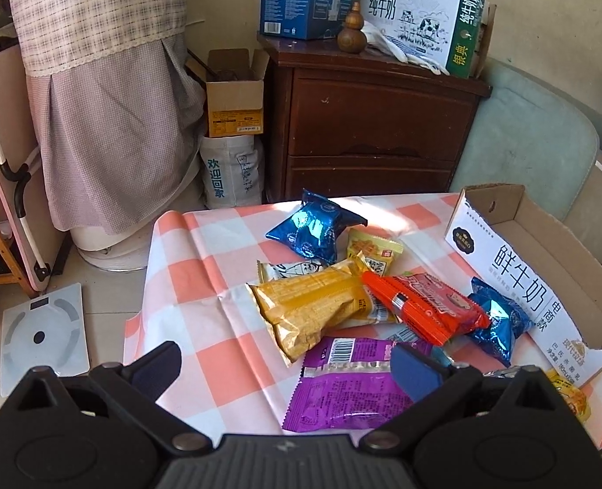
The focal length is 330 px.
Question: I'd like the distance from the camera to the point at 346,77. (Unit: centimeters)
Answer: About 55.5 centimeters

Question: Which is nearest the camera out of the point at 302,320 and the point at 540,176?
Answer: The point at 302,320

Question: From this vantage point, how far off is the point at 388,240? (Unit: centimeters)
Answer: About 38.1 centimeters

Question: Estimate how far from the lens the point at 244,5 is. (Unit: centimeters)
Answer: About 73.1 centimeters

